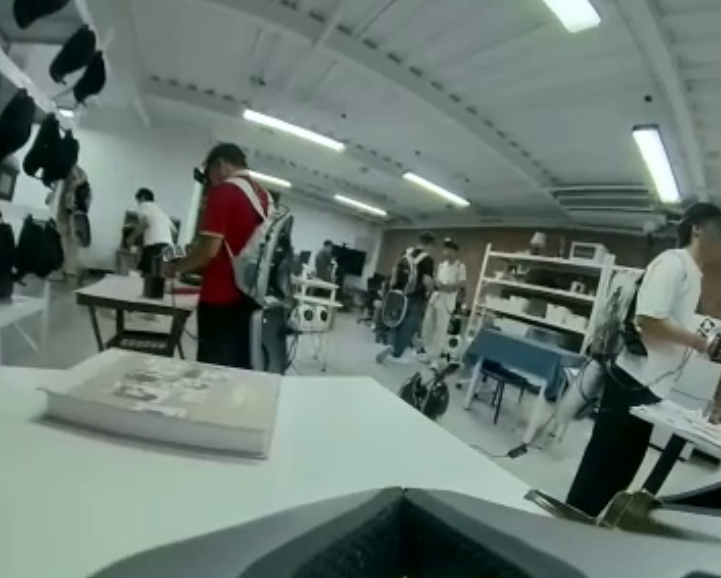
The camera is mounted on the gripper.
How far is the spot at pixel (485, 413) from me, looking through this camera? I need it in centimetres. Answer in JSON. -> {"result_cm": 256.0}
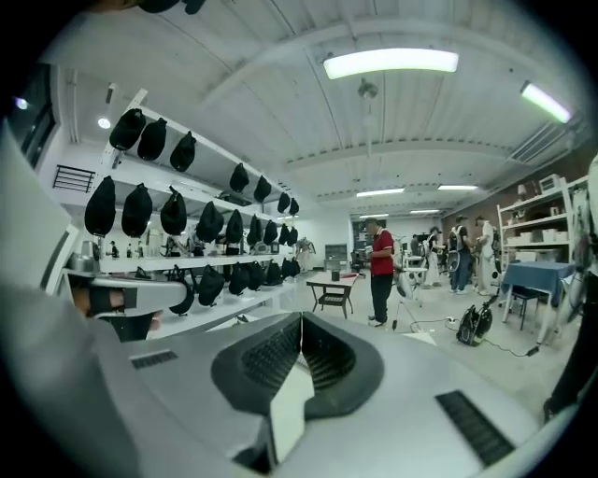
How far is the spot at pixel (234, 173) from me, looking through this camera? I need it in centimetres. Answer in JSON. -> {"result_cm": 101.5}
